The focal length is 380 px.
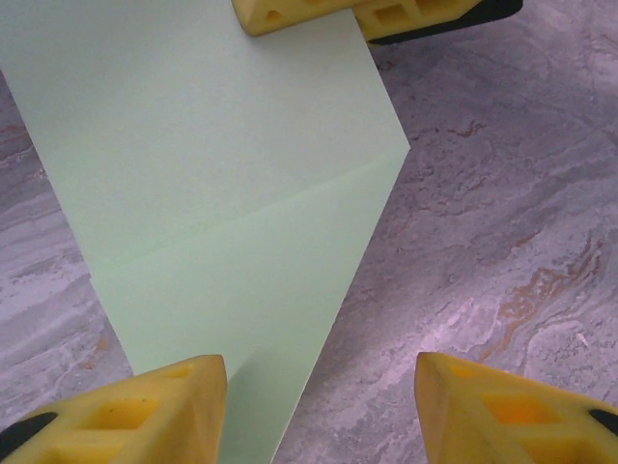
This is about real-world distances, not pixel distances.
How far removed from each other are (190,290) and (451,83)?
0.403ft

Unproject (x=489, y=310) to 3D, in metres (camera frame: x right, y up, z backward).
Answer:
(0.065, -0.029, -0.140)

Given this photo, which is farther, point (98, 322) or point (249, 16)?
point (98, 322)

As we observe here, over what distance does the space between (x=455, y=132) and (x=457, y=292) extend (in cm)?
6.1

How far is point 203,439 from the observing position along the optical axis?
0.077 meters

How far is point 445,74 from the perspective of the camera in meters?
0.147

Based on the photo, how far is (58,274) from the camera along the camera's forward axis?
12.3cm

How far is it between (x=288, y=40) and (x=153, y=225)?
0.208 ft

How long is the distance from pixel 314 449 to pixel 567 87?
17.0 centimetres

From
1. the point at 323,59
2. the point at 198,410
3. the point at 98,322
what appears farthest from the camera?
the point at 98,322

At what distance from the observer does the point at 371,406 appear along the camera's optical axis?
0.429ft

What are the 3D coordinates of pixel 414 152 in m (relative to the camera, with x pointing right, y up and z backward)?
(0.038, 0.030, -0.142)

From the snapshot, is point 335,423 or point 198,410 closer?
point 198,410

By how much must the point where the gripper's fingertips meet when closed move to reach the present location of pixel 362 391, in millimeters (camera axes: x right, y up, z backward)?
(16, -20, -38)

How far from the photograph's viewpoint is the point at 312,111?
10.0 cm

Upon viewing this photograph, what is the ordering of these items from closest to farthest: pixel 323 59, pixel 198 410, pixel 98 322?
pixel 198 410, pixel 323 59, pixel 98 322

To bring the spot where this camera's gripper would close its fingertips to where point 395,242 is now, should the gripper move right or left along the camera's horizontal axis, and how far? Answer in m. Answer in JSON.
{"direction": "right", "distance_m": 0.028}

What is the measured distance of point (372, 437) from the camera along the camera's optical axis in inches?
5.11

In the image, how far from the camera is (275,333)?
11.0 centimetres

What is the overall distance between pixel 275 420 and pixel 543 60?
0.170 metres

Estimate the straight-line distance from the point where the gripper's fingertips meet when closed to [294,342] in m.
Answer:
0.019

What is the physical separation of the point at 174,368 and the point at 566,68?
0.595 ft

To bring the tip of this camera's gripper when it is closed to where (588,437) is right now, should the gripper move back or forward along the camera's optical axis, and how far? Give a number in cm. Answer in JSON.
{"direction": "back", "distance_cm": 3.6}

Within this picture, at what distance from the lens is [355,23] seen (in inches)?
3.81

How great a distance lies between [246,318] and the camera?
0.359 feet

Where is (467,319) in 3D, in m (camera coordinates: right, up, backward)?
(0.057, -0.032, -0.138)
